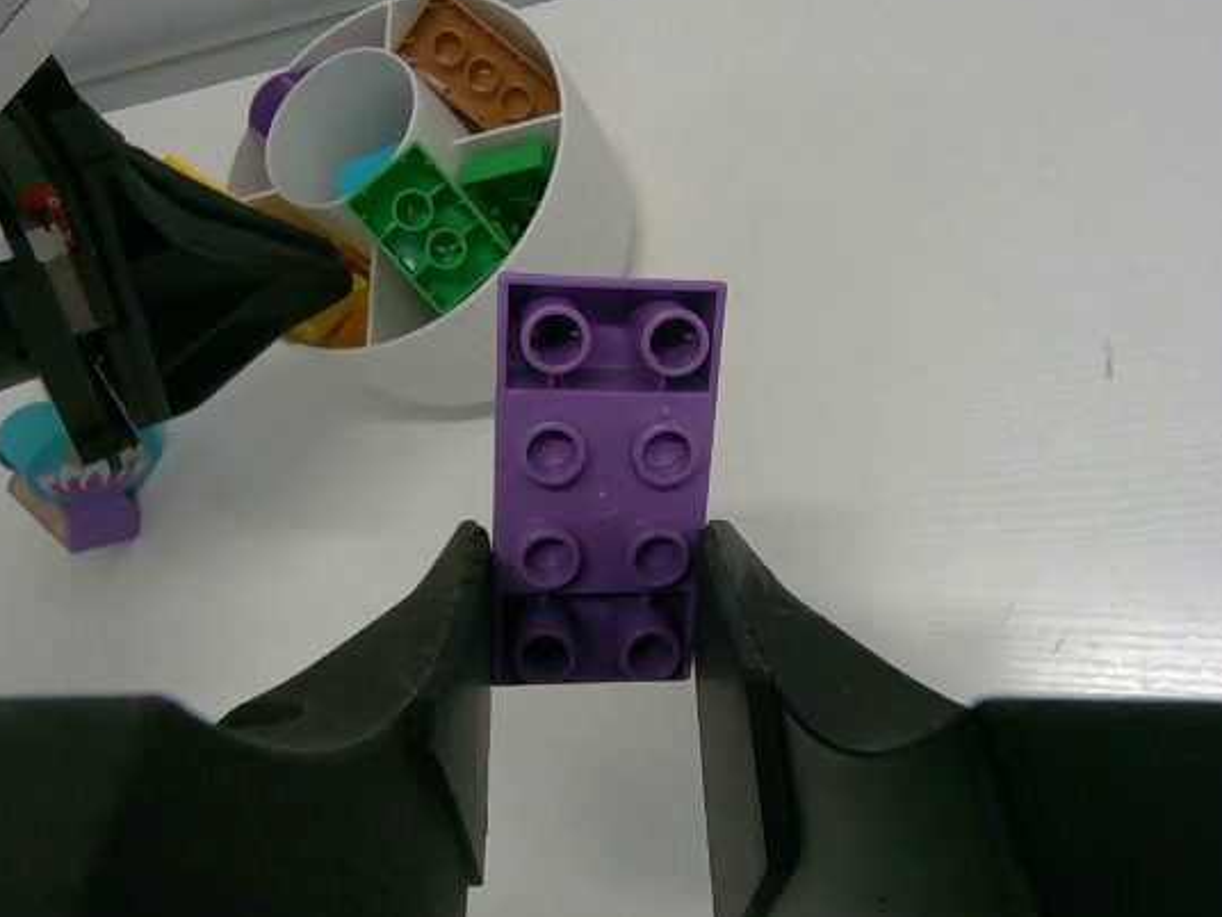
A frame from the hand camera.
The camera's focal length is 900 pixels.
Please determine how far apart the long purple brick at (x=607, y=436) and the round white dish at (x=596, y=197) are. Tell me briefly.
approx 21.3 centimetres
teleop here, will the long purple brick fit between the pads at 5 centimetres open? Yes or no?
yes
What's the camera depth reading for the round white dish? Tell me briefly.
I'd say 32.9 centimetres.
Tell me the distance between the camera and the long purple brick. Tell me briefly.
Maybe 13.2 centimetres.
